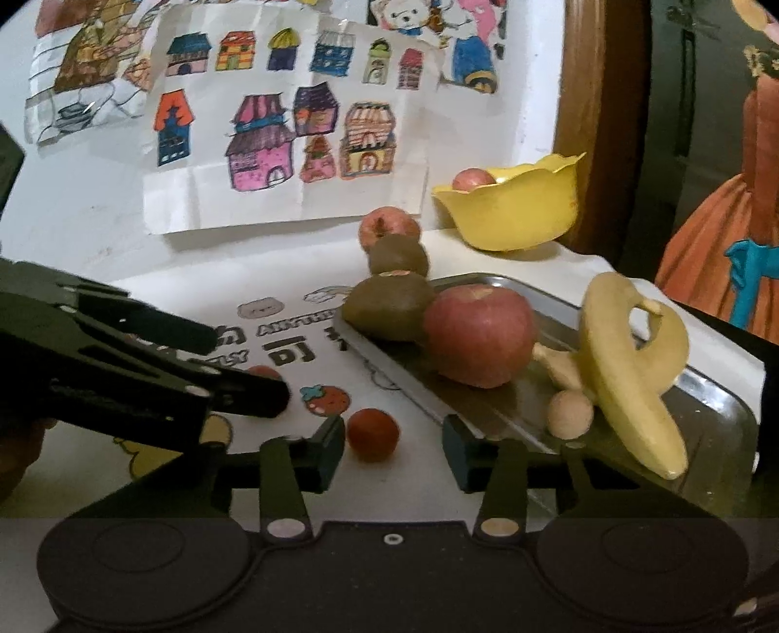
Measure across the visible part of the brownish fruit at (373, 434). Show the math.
Actual size ≈ 2.6 cm
Edge pixels: (373, 408), (373, 461)
Size in the image = 461 − 408 = 53 px
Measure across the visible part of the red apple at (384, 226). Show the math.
Actual size ≈ 6.1 cm
Edge pixels: (359, 232), (415, 220)
Size in the image = √((415 − 359)² + (232 − 220)²) = 57 px
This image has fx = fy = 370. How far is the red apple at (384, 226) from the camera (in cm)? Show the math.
Depth = focal length × actual size ÷ size in the image = 370 × 6.1 ÷ 57 = 39.6 cm
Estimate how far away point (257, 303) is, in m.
0.30
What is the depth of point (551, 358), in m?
0.22
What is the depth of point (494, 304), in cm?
19.8
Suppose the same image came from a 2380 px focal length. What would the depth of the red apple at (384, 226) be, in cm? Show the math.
Depth = focal length × actual size ÷ size in the image = 2380 × 6.1 ÷ 57 = 254.7 cm
